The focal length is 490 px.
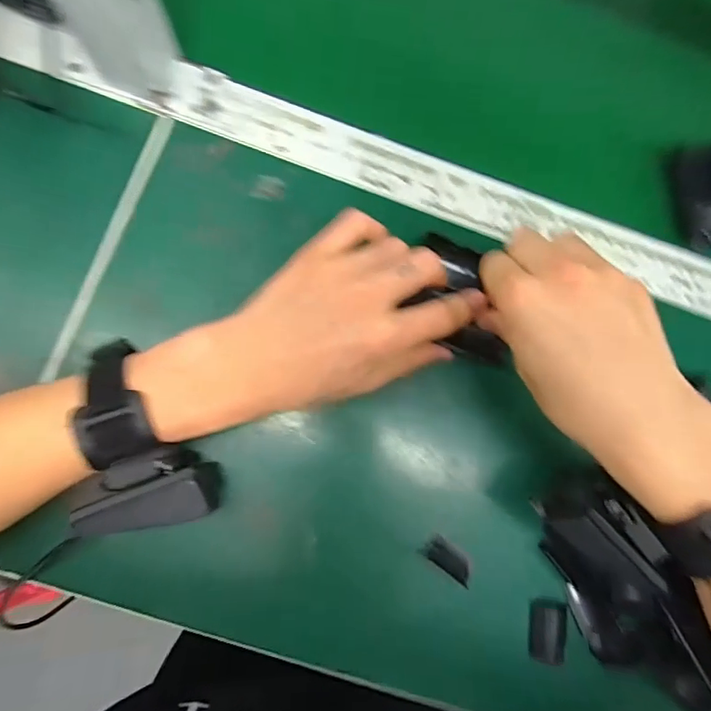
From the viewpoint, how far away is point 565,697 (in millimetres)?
305

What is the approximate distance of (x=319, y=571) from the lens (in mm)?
349

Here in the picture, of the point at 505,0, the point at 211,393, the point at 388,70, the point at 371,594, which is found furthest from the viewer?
the point at 388,70

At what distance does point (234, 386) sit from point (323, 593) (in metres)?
0.17

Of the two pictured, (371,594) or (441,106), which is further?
(441,106)

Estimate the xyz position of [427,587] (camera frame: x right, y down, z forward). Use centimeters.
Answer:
(5.0, 15.7, 34.1)

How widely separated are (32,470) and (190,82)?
10.34 inches

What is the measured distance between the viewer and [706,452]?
216 millimetres

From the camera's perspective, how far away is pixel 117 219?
32.4cm

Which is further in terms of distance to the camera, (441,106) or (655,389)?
(441,106)

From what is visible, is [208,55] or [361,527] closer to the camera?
[361,527]

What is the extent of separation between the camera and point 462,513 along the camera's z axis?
34.2cm

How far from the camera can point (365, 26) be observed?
0.47 m

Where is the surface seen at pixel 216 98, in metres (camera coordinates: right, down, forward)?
(-0.095, -0.180, 0.338)

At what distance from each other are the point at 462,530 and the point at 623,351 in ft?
0.58

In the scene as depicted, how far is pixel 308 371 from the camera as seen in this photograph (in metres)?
0.26

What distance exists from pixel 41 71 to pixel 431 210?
264mm

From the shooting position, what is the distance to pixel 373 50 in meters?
0.48

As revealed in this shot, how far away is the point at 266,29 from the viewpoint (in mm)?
462

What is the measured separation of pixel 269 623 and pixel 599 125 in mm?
496

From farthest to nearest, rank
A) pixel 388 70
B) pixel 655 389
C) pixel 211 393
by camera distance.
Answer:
1. pixel 388 70
2. pixel 211 393
3. pixel 655 389

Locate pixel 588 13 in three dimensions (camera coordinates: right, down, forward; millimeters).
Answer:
(205, -300, 405)

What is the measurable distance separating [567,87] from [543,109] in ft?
0.09
